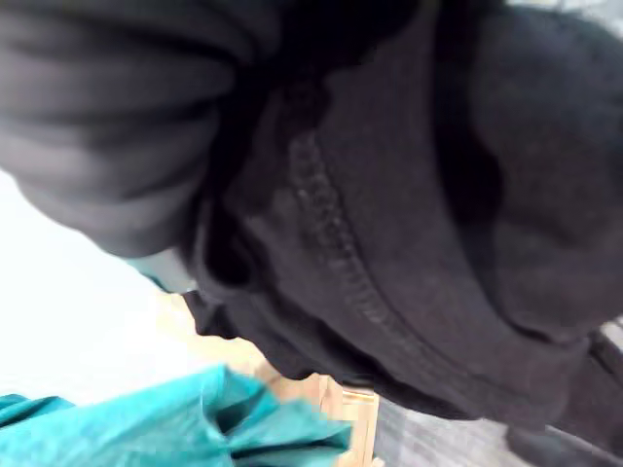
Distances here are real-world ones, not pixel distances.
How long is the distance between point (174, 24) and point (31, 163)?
0.120 feet

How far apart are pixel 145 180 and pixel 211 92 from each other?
2.5cm

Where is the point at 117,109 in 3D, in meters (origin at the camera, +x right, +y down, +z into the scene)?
(-0.036, -0.027, 0.059)

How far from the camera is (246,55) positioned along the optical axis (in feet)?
0.221

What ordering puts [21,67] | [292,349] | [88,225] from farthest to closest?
[292,349] > [88,225] > [21,67]

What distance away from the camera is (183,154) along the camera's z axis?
0.073m

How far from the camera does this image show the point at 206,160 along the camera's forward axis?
82 mm

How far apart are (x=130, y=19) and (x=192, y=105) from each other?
0.018 m

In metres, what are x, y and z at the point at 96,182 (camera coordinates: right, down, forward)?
(-0.043, -0.014, 0.063)

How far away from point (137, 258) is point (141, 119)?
0.136 feet

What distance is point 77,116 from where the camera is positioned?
0.054 m

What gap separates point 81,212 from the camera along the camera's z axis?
2.61 inches

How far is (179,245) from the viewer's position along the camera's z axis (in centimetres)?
9.1

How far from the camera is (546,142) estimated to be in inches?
3.33

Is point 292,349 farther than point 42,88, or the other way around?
point 292,349

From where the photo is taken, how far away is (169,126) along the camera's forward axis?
0.067 meters

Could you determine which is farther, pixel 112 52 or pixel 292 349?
pixel 292 349

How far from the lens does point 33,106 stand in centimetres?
5.0

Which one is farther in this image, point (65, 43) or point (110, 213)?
point (110, 213)

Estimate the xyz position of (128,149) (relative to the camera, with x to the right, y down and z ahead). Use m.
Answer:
(-0.037, -0.022, 0.065)

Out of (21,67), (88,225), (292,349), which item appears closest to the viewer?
(21,67)

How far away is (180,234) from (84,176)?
0.032 m
